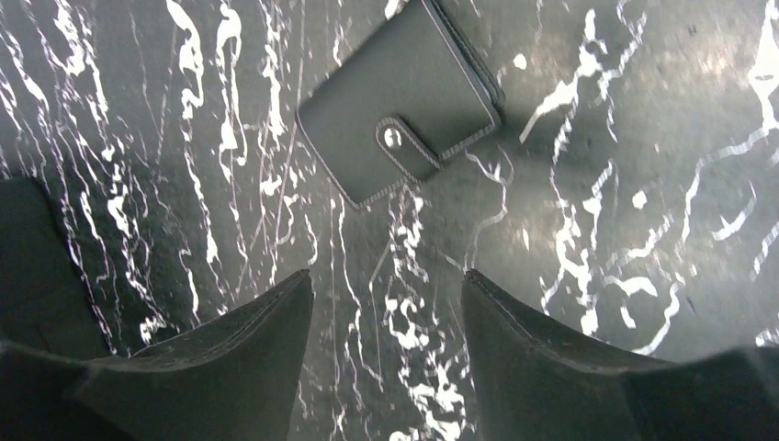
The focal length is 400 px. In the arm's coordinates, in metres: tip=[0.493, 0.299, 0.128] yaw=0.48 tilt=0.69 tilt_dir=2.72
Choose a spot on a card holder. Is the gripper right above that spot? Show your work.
Card holder: pixel (404, 106)
Spot straight below the gripper: (463, 202)
Offset right in the image ≈ -0.030 m
Offset up in the image ≈ 0.055 m
Image right, in the arm's axes = (cos(yaw), sin(yaw)) = (cos(0.48), sin(0.48)) = (0.887, 0.462)
Image up, in the arm's axes = (-sin(yaw), cos(yaw)) = (-0.462, 0.887)
Move = offset right × image right + offset up × image up = -0.030 × (0.887, 0.462) + 0.055 × (-0.462, 0.887) = (-0.052, 0.035) m
New position = tip + move = (0.493, 0.299) + (-0.052, 0.035) = (0.441, 0.334) m
Distance to move = √((-0.052)² + 0.035²) = 0.063 m
Lined up (within 0.02 m)? 0.063 ≥ 0.02, so no
